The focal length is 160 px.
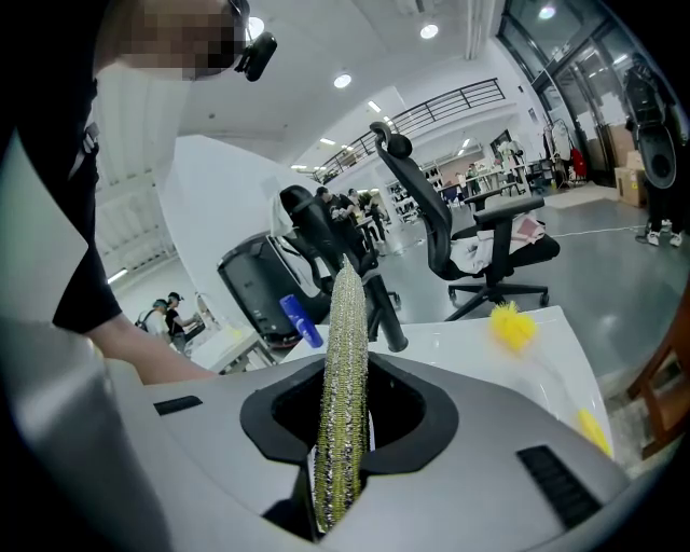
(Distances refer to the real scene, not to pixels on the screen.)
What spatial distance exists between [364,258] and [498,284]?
89.9cm

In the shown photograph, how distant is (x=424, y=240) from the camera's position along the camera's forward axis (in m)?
2.609

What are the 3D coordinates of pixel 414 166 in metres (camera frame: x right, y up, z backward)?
(0.285, 0.513, -0.656)

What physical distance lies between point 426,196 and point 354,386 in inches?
26.92

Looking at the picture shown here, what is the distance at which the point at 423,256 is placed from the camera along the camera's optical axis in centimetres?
205.6

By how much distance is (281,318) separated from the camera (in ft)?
4.453

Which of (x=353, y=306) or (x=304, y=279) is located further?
(x=304, y=279)

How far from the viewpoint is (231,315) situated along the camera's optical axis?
1.387 metres

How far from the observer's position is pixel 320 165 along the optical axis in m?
5.906

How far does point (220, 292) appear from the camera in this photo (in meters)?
1.355

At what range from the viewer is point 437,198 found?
24.90 inches

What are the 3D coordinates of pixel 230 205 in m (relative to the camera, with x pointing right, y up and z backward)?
(-1.548, 0.881, -1.660)

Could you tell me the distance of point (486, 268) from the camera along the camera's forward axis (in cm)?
51.3

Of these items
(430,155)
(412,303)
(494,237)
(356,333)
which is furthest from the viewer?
(430,155)

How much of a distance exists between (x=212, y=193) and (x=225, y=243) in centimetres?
73.1

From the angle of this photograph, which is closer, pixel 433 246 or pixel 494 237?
pixel 494 237

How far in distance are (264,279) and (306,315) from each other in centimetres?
104.0
